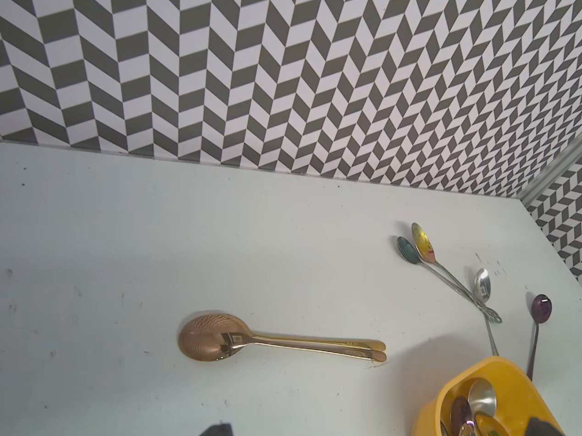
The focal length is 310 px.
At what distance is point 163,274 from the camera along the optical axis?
0.344m

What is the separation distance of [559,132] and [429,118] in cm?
36.9

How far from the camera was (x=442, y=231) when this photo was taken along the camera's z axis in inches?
21.56

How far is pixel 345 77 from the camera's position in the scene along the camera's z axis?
409 millimetres

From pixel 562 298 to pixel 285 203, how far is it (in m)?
0.614

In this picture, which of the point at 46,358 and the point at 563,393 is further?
the point at 563,393

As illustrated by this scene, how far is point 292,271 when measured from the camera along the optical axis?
390 millimetres

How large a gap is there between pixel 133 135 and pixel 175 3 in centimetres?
14.6

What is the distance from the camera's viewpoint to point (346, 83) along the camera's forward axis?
1.359 ft

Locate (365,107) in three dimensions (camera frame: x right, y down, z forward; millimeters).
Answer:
(111, -148, 446)

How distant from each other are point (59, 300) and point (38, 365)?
52mm

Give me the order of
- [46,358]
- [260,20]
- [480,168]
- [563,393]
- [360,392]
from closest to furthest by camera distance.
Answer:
[46,358] → [360,392] → [260,20] → [563,393] → [480,168]

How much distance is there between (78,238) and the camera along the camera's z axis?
1.150 ft

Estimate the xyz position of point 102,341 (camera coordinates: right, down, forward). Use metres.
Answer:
(-0.155, 0.100, 0.292)

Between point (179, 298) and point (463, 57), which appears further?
point (463, 57)

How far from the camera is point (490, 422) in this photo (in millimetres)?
313

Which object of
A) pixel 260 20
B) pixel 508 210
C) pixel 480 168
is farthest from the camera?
pixel 508 210

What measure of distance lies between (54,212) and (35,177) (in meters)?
0.048

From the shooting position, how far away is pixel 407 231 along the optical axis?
1.686ft

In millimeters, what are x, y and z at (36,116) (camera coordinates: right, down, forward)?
(-245, -91, 382)

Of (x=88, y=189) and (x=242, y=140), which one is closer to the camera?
(x=88, y=189)

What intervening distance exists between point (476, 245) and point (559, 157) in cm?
35.4

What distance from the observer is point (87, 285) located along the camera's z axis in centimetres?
32.1
